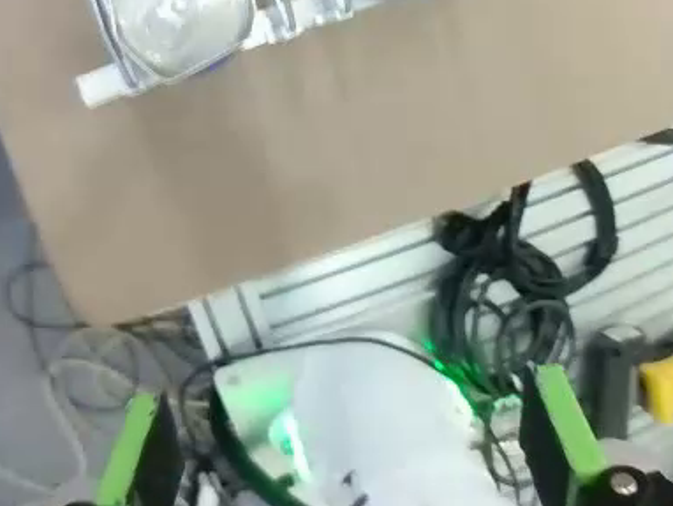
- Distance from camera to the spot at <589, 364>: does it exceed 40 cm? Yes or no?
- Yes.
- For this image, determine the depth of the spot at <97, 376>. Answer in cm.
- Approximately 136.8 cm.
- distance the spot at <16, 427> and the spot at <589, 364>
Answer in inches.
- That's roughly 51.4 in.
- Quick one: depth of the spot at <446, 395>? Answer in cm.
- Around 51.8 cm.
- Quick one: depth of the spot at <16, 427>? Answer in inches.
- The spot at <16, 427> sits about 54.0 in away.
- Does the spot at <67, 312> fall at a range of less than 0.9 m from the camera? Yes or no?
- No.
